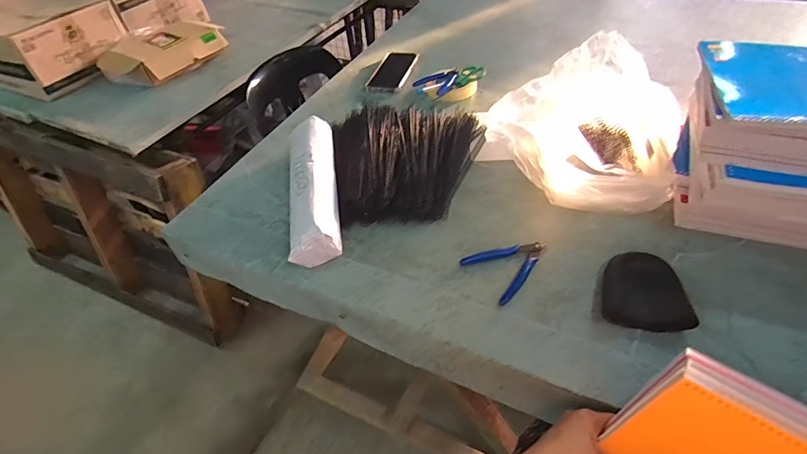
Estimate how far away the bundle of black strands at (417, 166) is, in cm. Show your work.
Edges: (332, 144), (482, 144)
Real size across the view ≈ 25.1 cm
Size in the image = 482 - 332 = 150 px
Focal length ≈ 420 px
Depth = focal length * real size / size in the image = 420 * 25.1 / 150 = 70.3 cm
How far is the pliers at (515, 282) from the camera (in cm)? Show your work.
Edges: (459, 264), (545, 245)
Real size across the view ≈ 12.2 cm
Size in the image = sqrt((545 - 459)^2 + (264 - 245)^2) = 88 px
Depth = focal length * real size / size in the image = 420 * 12.2 / 88 = 58.2 cm
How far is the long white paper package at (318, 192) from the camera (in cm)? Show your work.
Edges: (317, 117), (314, 267)
Real size across the view ≈ 24.2 cm
Size in the image = sqrt((317 - 314)^2 + (267 - 117)^2) = 150 px
Depth = focal length * real size / size in the image = 420 * 24.2 / 150 = 67.8 cm
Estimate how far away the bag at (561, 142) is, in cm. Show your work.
Edges: (555, 61), (669, 201)
Real size across the view ≈ 28.7 cm
Size in the image = sqrt((669 - 555)^2 + (201 - 61)^2) = 181 px
Depth = focal length * real size / size in the image = 420 * 28.7 / 181 = 66.6 cm
